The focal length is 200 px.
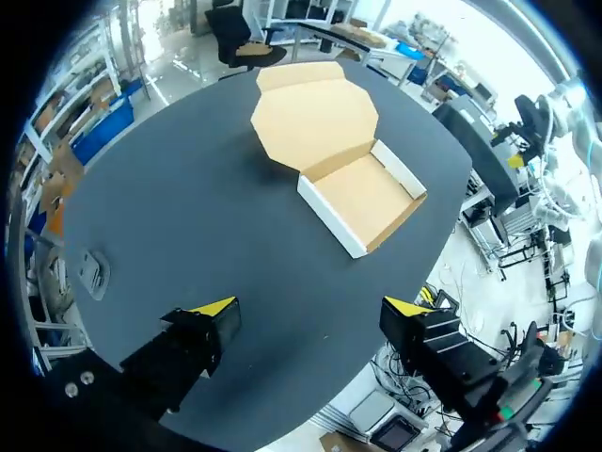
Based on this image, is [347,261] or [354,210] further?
[354,210]

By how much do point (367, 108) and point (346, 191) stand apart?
188 mm

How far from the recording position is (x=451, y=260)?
126.5 cm

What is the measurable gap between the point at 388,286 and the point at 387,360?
855 mm

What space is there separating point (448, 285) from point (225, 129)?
1.598 m

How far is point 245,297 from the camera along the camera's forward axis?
24.8cm

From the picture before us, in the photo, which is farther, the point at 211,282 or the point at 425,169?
the point at 425,169

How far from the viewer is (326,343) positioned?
0.812 feet

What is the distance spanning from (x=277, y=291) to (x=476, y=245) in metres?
1.997

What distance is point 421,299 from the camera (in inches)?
40.40

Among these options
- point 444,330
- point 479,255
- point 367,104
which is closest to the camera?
point 444,330

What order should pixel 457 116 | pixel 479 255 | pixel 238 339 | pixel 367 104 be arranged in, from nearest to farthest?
pixel 238 339, pixel 367 104, pixel 457 116, pixel 479 255

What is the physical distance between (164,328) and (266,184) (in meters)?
0.276

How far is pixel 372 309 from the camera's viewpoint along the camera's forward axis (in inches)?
10.90

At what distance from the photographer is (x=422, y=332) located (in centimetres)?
6.3

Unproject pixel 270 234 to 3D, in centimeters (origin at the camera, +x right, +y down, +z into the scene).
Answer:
(-5.7, 0.2, 28.5)

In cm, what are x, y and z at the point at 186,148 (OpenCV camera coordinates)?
(-23.8, -16.3, 30.4)

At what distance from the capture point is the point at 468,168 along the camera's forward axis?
0.504m

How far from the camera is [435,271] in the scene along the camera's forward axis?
1199 mm

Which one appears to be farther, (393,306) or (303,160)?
(303,160)

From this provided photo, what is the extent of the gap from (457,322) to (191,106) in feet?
1.862

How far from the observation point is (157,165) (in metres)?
0.280

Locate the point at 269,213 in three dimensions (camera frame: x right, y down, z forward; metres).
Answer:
(-0.061, -0.029, 0.295)
